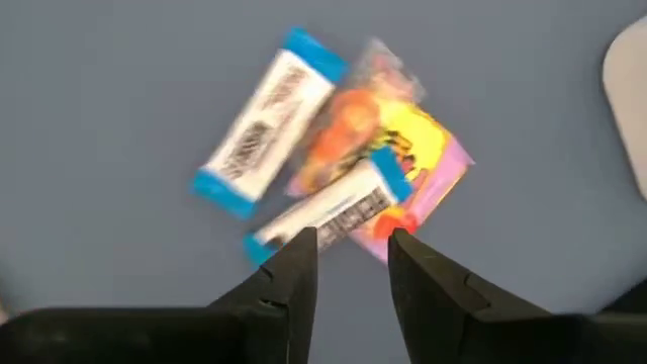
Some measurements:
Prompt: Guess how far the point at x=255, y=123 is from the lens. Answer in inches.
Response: Approximately 6.3 inches

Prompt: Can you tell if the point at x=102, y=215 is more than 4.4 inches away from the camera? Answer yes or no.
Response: Yes

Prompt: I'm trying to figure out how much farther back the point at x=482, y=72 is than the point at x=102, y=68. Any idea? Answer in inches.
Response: Approximately 1.1 inches

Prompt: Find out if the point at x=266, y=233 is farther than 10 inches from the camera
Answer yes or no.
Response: No

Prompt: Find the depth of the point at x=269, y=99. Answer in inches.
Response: Approximately 6.3 inches

